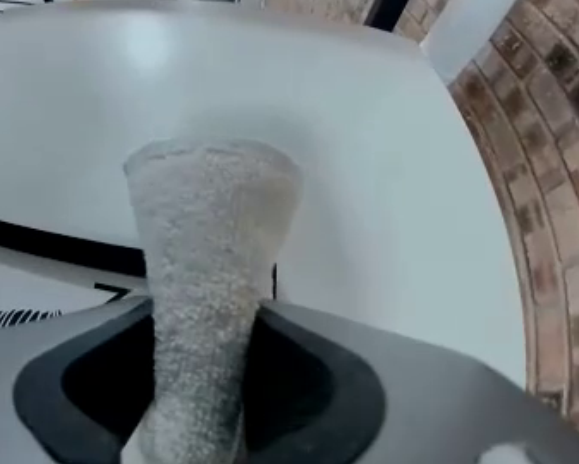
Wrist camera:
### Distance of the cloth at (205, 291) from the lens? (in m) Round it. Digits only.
0.09

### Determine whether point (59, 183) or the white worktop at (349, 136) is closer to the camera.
point (59, 183)

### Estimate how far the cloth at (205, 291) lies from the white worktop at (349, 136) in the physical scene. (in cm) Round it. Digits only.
17

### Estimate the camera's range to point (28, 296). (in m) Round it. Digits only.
0.10

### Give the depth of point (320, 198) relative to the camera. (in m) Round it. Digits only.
0.18

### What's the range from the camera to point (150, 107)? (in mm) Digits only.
160

